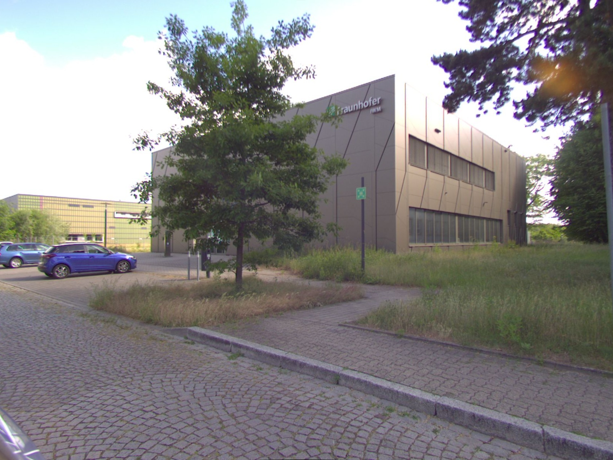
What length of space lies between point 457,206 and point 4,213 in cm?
3556

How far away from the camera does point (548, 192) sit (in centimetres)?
4716

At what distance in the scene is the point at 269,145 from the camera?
9302mm

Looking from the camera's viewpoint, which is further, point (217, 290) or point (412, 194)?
point (412, 194)

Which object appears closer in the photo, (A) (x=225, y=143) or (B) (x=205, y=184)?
(A) (x=225, y=143)

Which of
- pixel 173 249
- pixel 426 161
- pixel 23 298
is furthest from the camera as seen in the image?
pixel 173 249

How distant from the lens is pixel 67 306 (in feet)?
31.6

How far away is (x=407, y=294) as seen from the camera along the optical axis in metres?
10.3

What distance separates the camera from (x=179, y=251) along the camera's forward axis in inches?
1368

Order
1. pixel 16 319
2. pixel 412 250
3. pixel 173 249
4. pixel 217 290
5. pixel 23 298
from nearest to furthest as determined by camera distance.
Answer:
pixel 16 319, pixel 217 290, pixel 23 298, pixel 412 250, pixel 173 249

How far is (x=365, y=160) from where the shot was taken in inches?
853

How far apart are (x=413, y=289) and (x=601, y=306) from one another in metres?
5.89

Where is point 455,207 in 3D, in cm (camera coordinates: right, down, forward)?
(1042, -155, 2686)

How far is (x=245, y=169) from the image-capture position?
9.80 m

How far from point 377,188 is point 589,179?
34083mm

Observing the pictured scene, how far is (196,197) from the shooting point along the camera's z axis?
9340mm

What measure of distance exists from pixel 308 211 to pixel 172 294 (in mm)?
4353

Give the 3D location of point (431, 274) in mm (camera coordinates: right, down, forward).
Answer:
(4175, 1451, 12822)

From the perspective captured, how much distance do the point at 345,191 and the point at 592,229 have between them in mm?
32615

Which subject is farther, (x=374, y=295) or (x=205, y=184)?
(x=374, y=295)

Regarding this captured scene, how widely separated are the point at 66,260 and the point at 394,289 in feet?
45.9

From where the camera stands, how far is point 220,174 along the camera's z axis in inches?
319

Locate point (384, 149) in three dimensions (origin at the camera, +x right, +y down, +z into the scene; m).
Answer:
(4.26, -4.29, 20.91)
